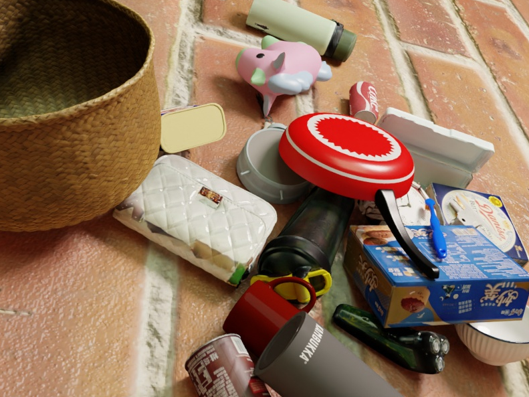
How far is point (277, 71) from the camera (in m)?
1.070
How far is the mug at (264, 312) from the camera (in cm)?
73.0
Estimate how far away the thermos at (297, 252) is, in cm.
84.6
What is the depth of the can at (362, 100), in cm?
117.6
